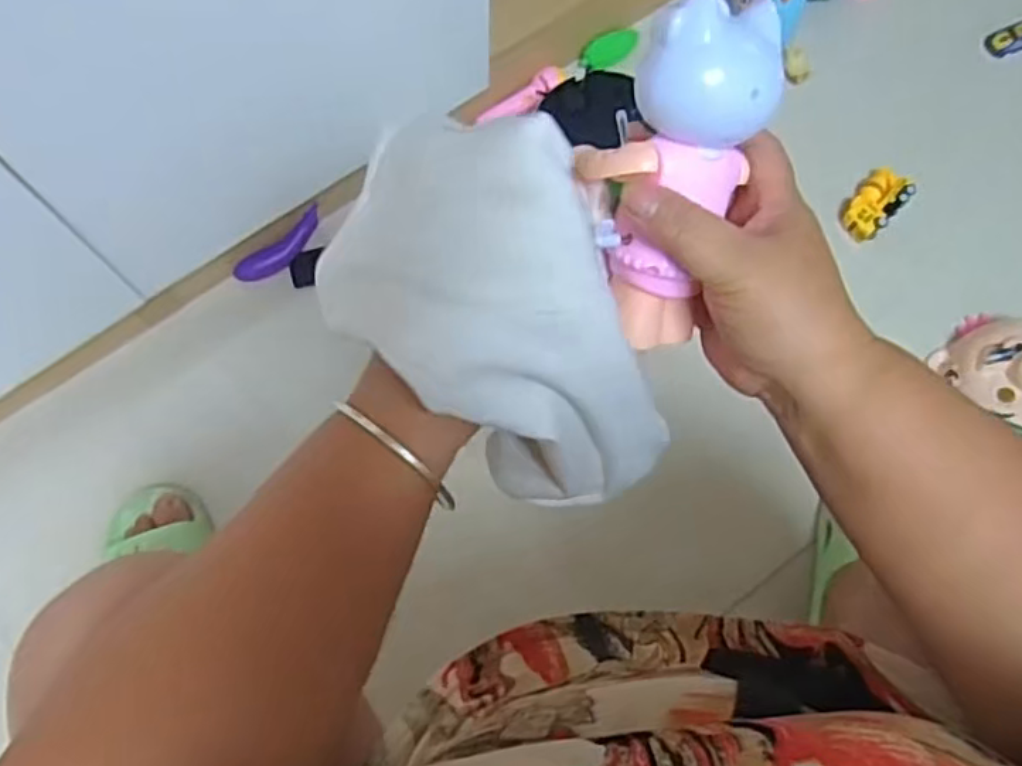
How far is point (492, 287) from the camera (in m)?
0.30
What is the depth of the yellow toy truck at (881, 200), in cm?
92.3
